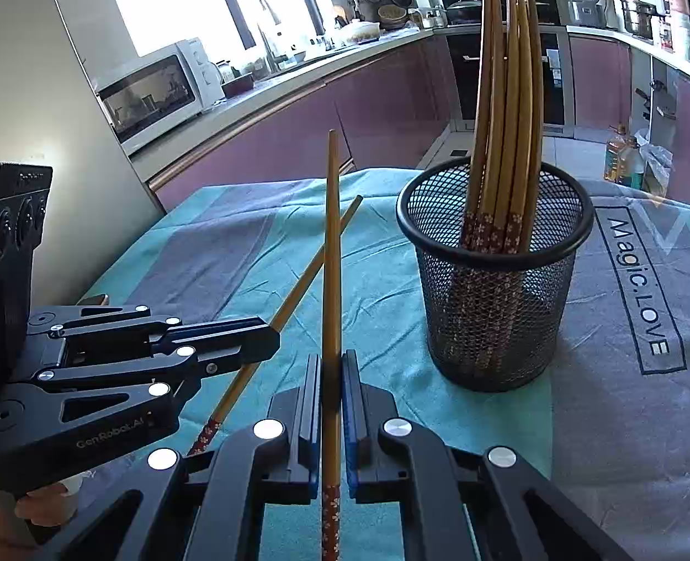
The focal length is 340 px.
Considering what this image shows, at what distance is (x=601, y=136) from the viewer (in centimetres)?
160.7

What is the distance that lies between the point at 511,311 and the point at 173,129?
3.316 ft

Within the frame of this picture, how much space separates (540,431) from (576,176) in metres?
1.876

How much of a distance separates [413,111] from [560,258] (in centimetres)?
183.1

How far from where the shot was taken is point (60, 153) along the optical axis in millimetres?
366

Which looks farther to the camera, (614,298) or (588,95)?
(588,95)

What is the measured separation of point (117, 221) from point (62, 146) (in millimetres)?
170

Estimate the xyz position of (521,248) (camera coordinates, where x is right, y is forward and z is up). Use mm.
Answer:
(86, 148, 15)

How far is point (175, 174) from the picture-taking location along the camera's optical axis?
0.654 meters

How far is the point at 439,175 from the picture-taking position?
0.166 metres

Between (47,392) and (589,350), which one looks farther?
(589,350)

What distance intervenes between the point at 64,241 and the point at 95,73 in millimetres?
837

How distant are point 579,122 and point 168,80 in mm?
2281

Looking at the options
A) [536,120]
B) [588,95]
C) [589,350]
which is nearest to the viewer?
[536,120]

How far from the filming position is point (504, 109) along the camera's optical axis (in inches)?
5.56

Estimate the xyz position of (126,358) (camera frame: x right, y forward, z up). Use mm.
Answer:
(-108, 141, -39)

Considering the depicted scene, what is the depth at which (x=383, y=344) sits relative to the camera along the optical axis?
21.3 cm

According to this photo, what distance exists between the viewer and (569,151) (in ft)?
5.440

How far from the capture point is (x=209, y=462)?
71 millimetres

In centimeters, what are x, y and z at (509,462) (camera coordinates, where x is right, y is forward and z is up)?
(3.8, 6.3, -4.2)

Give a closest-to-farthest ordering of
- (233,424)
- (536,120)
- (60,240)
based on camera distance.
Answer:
(536,120), (233,424), (60,240)

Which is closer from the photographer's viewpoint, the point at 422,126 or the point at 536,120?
the point at 536,120

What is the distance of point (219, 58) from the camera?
1.338 m
